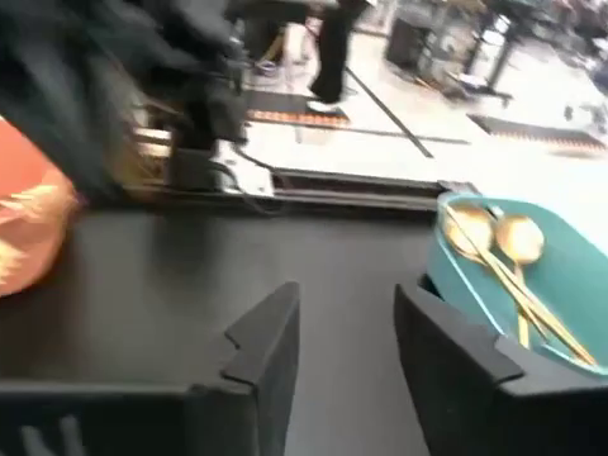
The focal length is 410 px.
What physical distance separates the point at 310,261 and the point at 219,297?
0.340 feet

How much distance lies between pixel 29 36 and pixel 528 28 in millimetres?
4927

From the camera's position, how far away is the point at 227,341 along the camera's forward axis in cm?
7.1

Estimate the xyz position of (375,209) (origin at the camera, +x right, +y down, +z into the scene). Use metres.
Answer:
(0.089, -0.023, 0.506)

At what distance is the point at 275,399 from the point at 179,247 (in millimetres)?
337

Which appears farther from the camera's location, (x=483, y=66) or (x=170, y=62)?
(x=483, y=66)

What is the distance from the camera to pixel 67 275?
33.5cm

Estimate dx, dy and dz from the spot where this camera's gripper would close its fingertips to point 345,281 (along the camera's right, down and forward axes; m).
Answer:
(0.028, 0.033, 0.289)

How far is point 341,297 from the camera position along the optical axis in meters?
0.380

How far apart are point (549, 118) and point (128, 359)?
4853mm

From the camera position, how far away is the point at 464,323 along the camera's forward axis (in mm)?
79

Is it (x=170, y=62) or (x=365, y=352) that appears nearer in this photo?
(x=170, y=62)

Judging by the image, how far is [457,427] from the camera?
7.0 centimetres

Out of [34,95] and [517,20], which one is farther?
[517,20]

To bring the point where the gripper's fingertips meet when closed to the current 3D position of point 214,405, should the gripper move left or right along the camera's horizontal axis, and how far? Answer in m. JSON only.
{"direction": "left", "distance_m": 0.021}

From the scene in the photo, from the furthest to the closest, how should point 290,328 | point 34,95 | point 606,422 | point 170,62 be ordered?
point 170,62, point 34,95, point 290,328, point 606,422

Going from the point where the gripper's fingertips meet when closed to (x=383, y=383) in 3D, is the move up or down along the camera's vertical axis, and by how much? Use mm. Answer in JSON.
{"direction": "down", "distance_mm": 100}

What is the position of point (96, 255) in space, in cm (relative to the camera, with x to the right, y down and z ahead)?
(-18.1, 2.4, 36.0)

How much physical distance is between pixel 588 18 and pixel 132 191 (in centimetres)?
507.9

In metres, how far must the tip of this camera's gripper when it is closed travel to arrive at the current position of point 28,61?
0.159

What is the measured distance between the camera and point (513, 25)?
13.124 ft

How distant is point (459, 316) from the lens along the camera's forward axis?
3.24 inches

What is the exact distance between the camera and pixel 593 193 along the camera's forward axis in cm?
303.6

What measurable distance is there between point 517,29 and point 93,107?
483.5 centimetres

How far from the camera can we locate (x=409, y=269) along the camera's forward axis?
43.6cm

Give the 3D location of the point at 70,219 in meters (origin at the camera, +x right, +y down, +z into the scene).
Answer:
(-0.221, -0.008, 0.390)

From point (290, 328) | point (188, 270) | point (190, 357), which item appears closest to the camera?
point (290, 328)
